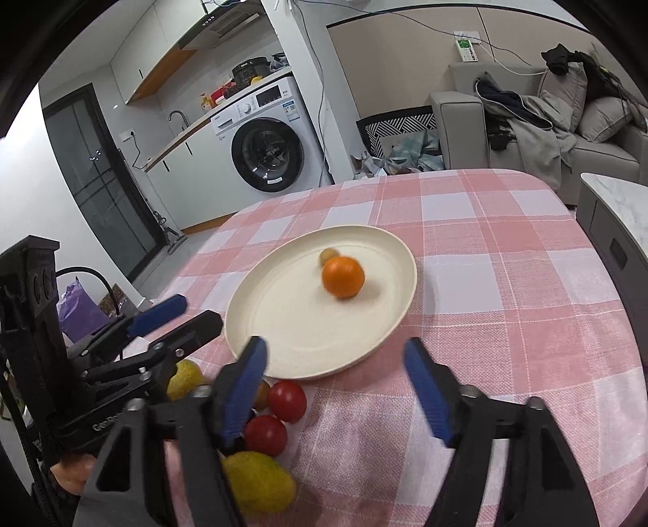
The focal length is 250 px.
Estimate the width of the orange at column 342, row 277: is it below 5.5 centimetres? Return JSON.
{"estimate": true}
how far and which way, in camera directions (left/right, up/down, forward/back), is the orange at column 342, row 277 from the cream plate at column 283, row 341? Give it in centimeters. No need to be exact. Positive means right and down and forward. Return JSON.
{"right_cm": 6, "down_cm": -6, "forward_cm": 0}
